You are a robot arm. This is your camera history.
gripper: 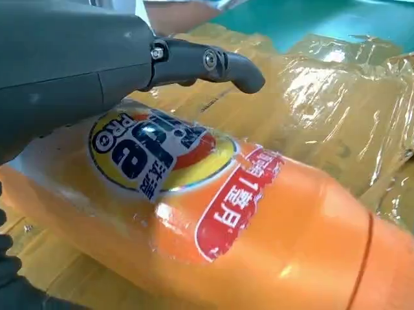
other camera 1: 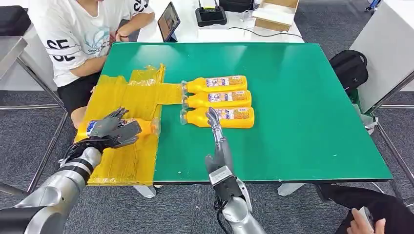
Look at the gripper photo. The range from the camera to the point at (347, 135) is 22.8 cm.
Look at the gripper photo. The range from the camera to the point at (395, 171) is 20.5 cm.
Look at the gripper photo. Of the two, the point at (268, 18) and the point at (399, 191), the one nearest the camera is the point at (399, 191).
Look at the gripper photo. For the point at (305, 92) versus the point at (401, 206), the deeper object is the point at (305, 92).
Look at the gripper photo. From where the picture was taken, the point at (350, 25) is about 41.7 cm away.
